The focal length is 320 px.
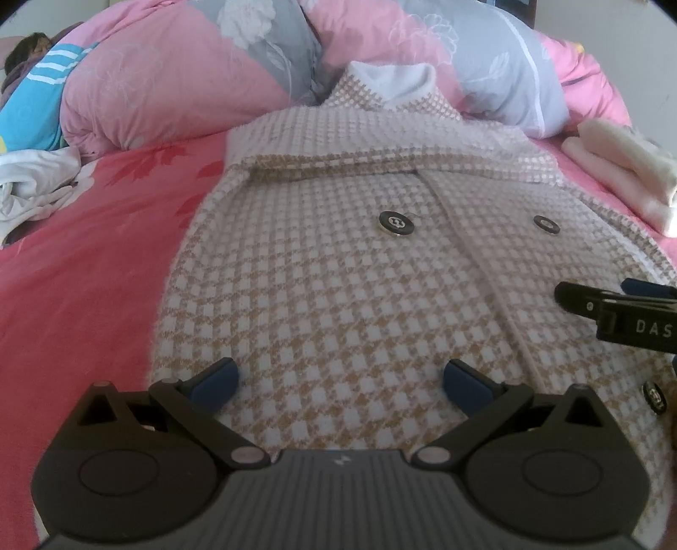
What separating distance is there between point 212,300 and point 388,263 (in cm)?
10.8

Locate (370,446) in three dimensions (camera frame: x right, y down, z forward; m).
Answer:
(0.012, 0.063, 0.116)

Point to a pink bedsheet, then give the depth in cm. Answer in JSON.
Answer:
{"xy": [93, 262], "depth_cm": 20.8}

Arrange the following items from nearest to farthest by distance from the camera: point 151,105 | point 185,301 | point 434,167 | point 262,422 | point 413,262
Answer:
point 262,422 → point 185,301 → point 413,262 → point 434,167 → point 151,105

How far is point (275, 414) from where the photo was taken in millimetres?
125

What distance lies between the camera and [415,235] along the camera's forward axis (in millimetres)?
221

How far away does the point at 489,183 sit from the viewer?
285 mm

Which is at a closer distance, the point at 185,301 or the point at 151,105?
the point at 185,301

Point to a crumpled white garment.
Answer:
[34, 186]

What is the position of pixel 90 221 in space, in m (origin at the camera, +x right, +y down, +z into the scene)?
(-0.271, -0.072, 0.256)

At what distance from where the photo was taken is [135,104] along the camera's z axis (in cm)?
33.7

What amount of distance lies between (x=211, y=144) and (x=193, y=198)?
0.552ft

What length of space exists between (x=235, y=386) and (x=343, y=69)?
1.628ft

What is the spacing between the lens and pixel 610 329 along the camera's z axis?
0.12m

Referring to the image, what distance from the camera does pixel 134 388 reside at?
13.7cm

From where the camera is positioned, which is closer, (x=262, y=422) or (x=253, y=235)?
(x=262, y=422)

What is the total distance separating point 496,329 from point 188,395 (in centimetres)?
15.0

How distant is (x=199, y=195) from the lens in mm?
289

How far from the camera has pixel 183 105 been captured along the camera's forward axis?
368mm
